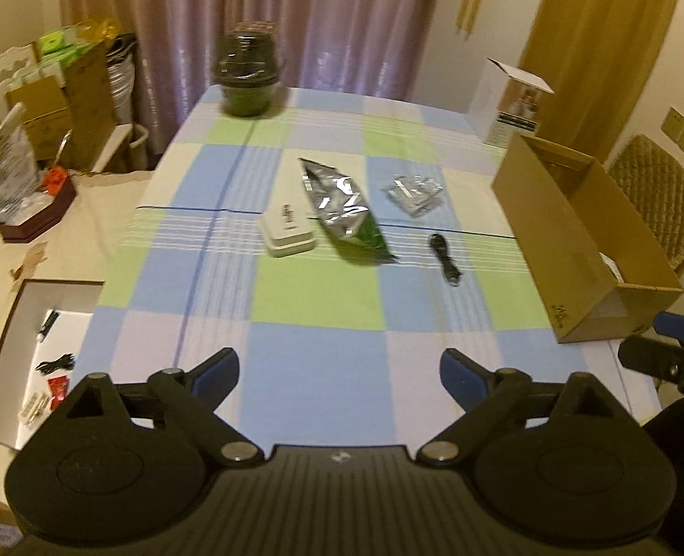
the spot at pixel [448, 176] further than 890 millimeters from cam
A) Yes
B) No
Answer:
B
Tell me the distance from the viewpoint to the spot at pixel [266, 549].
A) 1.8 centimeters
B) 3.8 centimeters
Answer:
B
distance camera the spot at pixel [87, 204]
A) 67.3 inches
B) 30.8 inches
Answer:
B
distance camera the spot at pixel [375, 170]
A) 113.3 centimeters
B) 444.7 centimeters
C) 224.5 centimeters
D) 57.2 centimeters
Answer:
D
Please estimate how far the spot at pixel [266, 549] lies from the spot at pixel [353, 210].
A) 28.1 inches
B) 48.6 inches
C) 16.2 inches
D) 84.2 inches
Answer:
C
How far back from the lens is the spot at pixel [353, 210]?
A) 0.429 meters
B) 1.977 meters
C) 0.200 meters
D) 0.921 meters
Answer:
A
